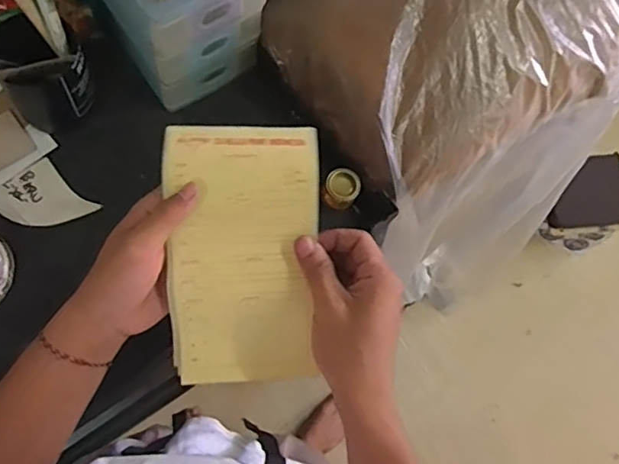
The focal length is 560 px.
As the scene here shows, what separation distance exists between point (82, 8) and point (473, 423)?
4.252ft

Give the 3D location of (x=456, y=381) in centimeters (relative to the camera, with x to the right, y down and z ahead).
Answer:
(37.7, 38.6, 146.9)

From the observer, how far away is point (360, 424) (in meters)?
0.389

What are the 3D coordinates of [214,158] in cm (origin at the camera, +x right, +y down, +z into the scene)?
(-6.9, -5.3, 40.1)

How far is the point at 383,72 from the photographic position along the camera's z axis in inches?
24.23

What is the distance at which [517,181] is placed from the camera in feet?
3.146

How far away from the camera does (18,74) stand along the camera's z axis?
54.0 cm

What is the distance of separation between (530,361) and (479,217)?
69.6 centimetres

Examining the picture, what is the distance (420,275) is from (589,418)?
58.6cm

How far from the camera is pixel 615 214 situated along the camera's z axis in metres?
1.490

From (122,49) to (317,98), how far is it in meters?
0.241

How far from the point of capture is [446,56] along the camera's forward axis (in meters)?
0.620

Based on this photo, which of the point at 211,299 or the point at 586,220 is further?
the point at 586,220

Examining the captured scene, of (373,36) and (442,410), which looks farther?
(442,410)

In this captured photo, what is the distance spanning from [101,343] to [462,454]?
126.0cm

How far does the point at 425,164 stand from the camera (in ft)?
2.104

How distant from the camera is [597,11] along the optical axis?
65.5cm

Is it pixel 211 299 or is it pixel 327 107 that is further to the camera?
pixel 327 107

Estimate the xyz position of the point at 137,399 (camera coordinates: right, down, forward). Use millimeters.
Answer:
(-281, 273, 896)

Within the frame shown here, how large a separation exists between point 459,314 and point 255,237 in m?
1.201

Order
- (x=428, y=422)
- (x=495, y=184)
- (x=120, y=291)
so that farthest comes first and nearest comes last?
(x=428, y=422)
(x=495, y=184)
(x=120, y=291)

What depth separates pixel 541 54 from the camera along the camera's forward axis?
643 mm

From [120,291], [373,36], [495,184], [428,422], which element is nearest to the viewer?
[120,291]
